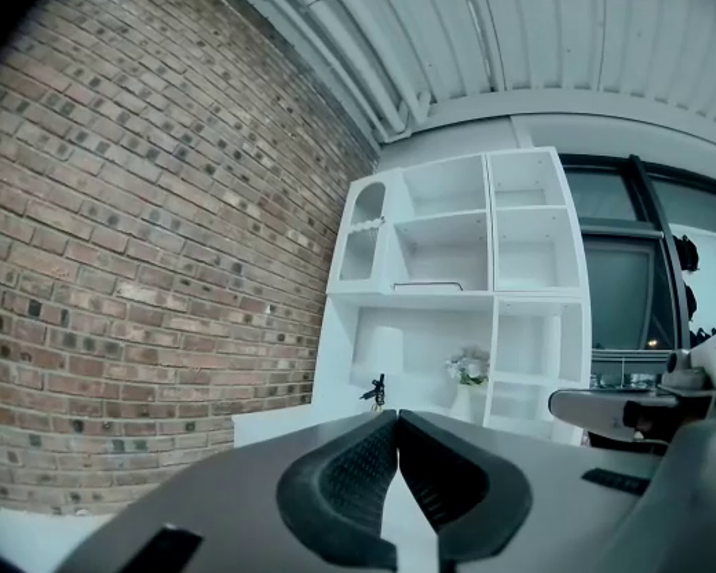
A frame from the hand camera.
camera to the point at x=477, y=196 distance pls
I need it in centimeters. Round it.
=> 93 centimeters
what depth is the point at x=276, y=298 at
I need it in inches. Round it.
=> 35 inches
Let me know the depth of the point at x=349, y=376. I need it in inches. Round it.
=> 41 inches
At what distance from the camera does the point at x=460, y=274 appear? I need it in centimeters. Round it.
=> 88 centimeters
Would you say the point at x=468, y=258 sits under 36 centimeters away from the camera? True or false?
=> false
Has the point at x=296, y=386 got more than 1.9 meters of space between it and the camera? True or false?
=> false
